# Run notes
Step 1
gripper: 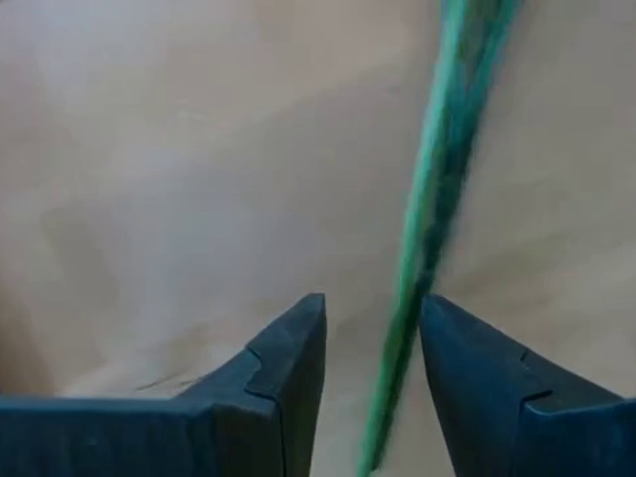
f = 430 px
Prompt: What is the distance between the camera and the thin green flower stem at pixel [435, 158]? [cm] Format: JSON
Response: {"result_cm": 12.0}

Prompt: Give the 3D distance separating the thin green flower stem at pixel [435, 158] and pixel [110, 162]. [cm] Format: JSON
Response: {"result_cm": 9.5}

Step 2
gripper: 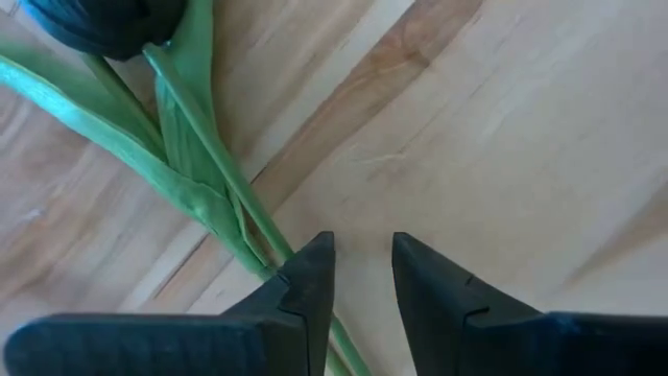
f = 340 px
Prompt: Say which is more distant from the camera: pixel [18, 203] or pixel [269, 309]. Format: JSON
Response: {"result": "pixel [18, 203]"}

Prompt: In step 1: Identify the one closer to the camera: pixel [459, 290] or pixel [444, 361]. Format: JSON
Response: {"result": "pixel [444, 361]"}

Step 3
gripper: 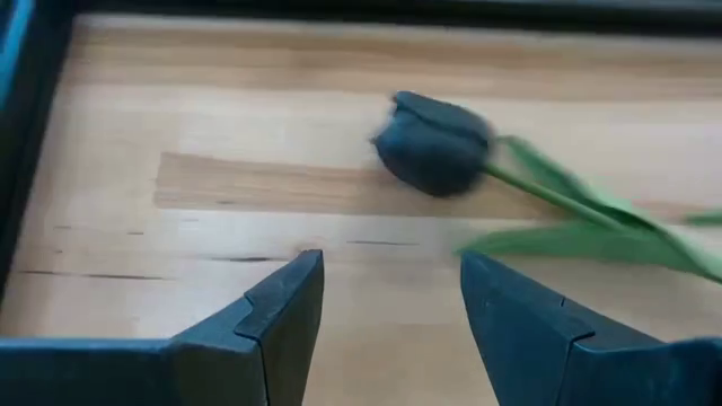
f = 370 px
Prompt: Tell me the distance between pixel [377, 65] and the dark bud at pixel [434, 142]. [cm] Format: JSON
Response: {"result_cm": 6.1}

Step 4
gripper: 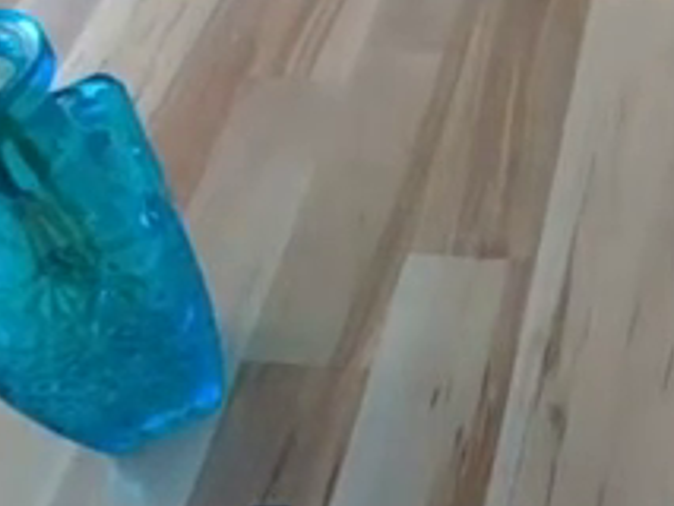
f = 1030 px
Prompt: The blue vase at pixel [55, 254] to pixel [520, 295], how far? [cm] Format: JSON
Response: {"result_cm": 14.7}

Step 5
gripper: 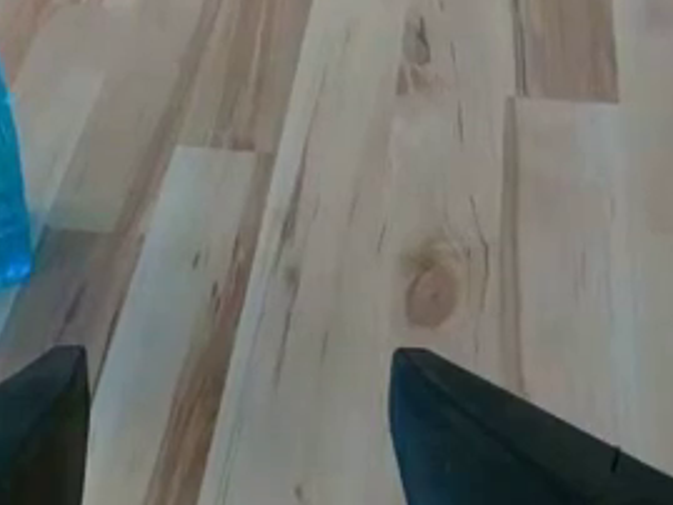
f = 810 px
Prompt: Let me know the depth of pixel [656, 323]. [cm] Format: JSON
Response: {"result_cm": 29.9}

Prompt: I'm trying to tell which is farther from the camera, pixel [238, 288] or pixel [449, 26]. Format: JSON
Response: {"result": "pixel [449, 26]"}

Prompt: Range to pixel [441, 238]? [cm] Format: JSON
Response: {"result_cm": 31.7}

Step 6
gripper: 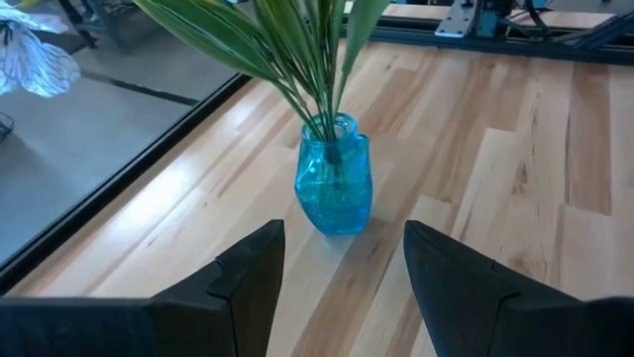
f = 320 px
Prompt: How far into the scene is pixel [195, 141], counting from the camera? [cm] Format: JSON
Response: {"result_cm": 49.6}

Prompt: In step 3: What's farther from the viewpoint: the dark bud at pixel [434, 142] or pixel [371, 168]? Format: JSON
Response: {"result": "pixel [371, 168]"}

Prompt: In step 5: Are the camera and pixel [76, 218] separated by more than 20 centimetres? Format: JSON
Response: {"result": true}

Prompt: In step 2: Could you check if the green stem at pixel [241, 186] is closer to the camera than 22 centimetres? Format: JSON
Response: {"result": true}

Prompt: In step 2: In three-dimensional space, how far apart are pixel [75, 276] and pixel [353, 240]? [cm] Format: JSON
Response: {"result_cm": 10.1}

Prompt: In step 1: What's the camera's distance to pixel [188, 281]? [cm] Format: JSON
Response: {"result_cm": 12.9}

